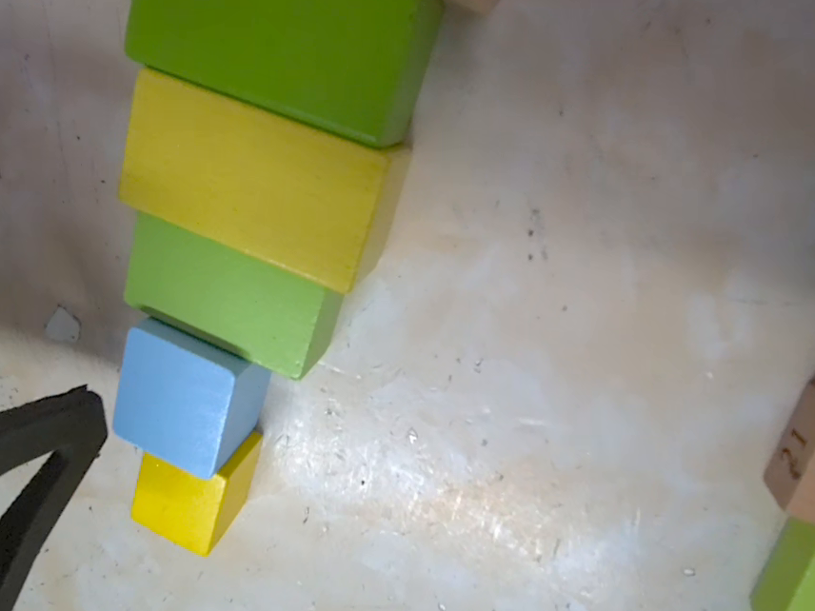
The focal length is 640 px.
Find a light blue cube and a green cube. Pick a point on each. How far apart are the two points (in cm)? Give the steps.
Light blue cube: at (184, 399), depth ≈ 16.0 cm
Green cube: at (223, 288), depth ≈ 15.4 cm
Gap across the image ≈ 2.8 cm
Depth gap = 16.0 - 15.4 = 0.6 cm
Distance = √(gap across the image² + depth gap²) = √(2.8² + 0.6²) = 2.9 cm
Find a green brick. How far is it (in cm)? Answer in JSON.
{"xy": [274, 23], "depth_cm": 13.2}
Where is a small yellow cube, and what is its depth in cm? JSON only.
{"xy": [190, 496], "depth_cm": 17.1}
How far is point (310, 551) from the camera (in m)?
0.195
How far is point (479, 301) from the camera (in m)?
0.162
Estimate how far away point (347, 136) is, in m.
0.133
